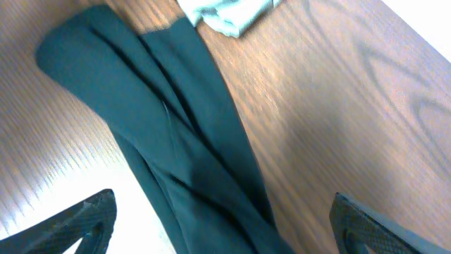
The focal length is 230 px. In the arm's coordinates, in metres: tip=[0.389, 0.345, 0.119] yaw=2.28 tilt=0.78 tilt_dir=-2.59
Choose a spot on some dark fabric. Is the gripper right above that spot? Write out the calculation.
Dark fabric: at (144, 77)
Where the gripper would land: (203, 208)
Gap right in the image ~ -0.066 m
Gap up in the image ~ 0.128 m
Image right, in the arm's axes = (cos(yaw), sin(yaw)) = (cos(2.28), sin(2.28)) = (-0.651, 0.759)
Image up, in the arm's axes = (-sin(yaw), cos(yaw)) = (-0.759, -0.651)
Move = gap right * image right + gap up * image up = -0.066 * (-0.651, 0.759) + 0.128 * (-0.759, -0.651) = (-0.054, -0.133) m
New position = tip + move = (0.389, 0.345) + (-0.054, -0.133) = (0.335, 0.212) m
Length of the move = sqrt((-0.054)**2 + (-0.133)**2) = 0.144 m
Lined up (within 0.02 m)? 0.144 >= 0.02, so no
